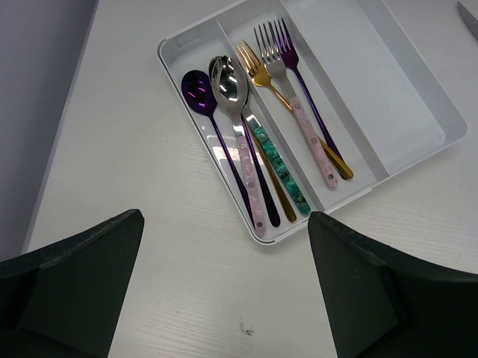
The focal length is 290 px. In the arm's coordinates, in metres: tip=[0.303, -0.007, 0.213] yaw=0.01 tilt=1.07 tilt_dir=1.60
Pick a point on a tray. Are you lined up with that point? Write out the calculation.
Tray: pixel (448, 123)
Going straight down, the gripper lands at: (237, 229)
Offset right in the picture ≈ 0.245 m
Offset up in the picture ≈ 0.123 m
Picture right, in the arm's axes = (cos(yaw), sin(yaw)) = (cos(0.01), sin(0.01)) = (1.000, 0.010)
Picture up, in the arm's axes = (-sin(yaw), cos(yaw)) = (-0.010, 1.000)
Move = offset right × picture right + offset up × picture up = 0.245 × (1.000, 0.010) + 0.123 × (-0.010, 1.000) = (0.244, 0.125) m
Goal = tip + move = (0.303, -0.007) + (0.244, 0.125) = (0.547, 0.118) m
Length of the move = √(0.244² + 0.125²) = 0.274 m
Lined up (within 0.02 m)? 0.274 ≥ 0.02, so no
